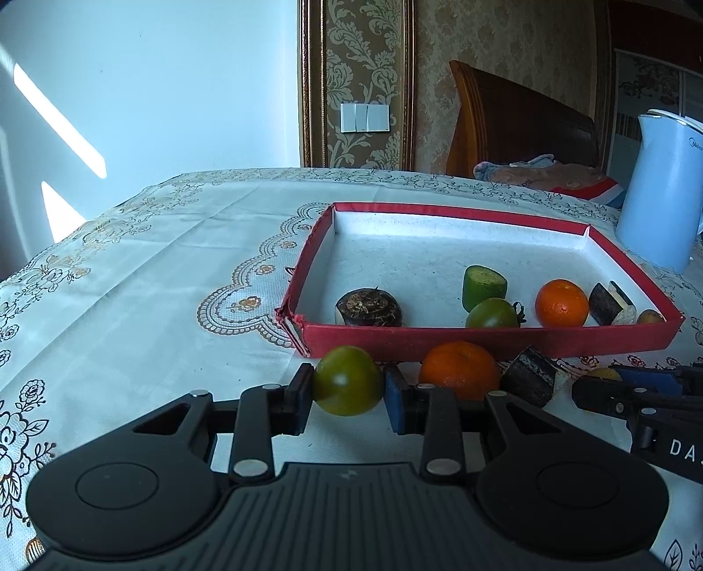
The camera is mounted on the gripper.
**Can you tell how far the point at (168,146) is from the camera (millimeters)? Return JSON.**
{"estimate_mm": 716}

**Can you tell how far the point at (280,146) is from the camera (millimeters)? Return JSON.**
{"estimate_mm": 846}

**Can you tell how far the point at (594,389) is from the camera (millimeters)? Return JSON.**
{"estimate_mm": 134}

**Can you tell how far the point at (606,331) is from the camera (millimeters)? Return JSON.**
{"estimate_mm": 169}

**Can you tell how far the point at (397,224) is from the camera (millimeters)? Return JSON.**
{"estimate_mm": 338}

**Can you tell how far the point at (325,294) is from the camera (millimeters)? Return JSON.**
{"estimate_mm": 253}

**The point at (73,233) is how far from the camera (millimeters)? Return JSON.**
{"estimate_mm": 401}

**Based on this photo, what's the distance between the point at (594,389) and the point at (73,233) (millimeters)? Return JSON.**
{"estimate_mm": 667}

